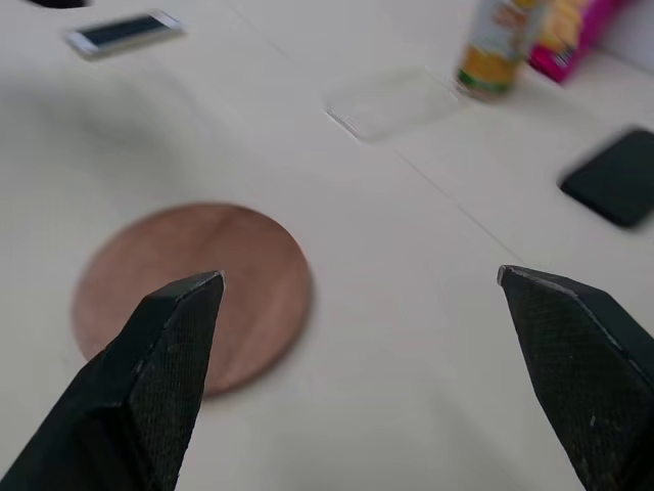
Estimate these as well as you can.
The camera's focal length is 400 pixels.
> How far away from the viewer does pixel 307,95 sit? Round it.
Its depth is about 0.42 metres.
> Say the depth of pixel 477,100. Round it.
Estimated at 0.45 metres.
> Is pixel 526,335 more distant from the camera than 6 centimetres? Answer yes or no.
Yes.
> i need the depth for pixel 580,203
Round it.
Depth: 0.36 metres.
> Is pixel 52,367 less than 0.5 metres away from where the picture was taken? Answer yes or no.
Yes.
